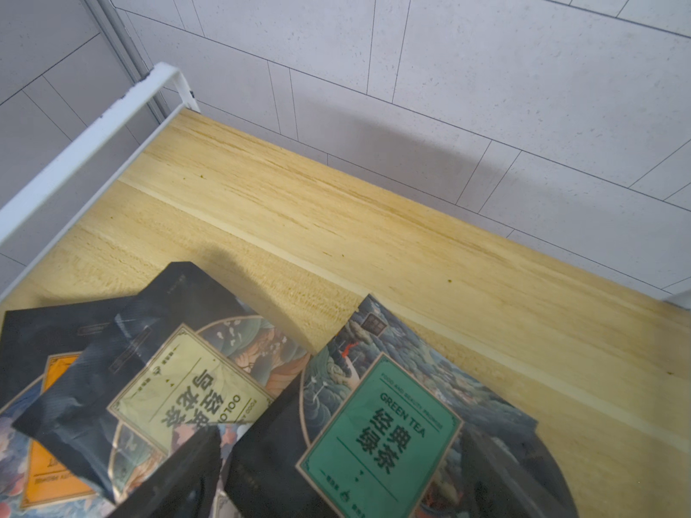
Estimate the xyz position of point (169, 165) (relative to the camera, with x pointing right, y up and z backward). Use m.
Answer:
(-0.098, 0.048, -0.161)

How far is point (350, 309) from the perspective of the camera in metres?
0.130

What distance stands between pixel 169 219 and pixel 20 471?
0.353ft

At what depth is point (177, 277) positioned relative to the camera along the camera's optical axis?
0.418ft

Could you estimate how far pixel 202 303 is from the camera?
0.123 m

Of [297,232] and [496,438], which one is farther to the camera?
[297,232]

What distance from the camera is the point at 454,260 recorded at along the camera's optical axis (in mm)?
143

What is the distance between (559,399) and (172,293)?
0.167 meters

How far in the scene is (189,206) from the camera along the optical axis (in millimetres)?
151

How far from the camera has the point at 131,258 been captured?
138 mm

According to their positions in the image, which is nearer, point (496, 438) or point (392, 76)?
point (496, 438)

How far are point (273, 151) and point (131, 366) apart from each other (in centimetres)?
12.0

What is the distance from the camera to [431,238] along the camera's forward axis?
0.148 meters

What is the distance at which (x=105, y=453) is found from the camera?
99mm

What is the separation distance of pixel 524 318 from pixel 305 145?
1.595 ft

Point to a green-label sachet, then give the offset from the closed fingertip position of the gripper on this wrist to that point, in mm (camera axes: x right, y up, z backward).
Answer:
(380, 430), offset (14, -2, -8)

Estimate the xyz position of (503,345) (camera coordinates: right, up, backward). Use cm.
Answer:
(6.8, -3.5, -12.6)

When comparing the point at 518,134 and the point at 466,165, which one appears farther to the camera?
the point at 466,165
